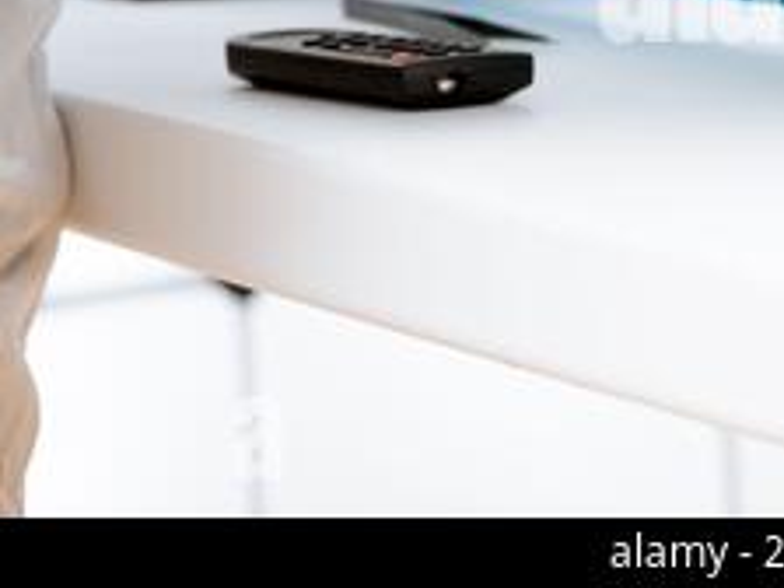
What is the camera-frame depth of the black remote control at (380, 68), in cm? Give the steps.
Opposite edges: (225, 43), (531, 86)
True size across the view: about 8.4 cm
Size in pixels = sqrt((531 - 225)^2 + (86 - 43)^2) = 309 px
Focal length: about 4280 px
Distance from the camera = focal length * true size / size in pixels = 4280 * 8.4 / 309 = 116.3 cm
